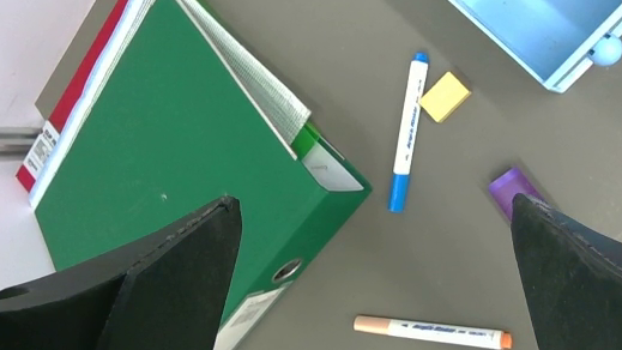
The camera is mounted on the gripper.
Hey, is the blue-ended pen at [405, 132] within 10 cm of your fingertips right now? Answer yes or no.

no

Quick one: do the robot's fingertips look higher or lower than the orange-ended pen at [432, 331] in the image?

In the image, the robot's fingertips appear higher than the orange-ended pen at [432, 331].

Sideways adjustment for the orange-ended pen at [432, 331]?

Roughly 4.5 cm to the right for the orange-ended pen at [432, 331].

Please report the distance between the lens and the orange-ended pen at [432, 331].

That's 35.4 cm.

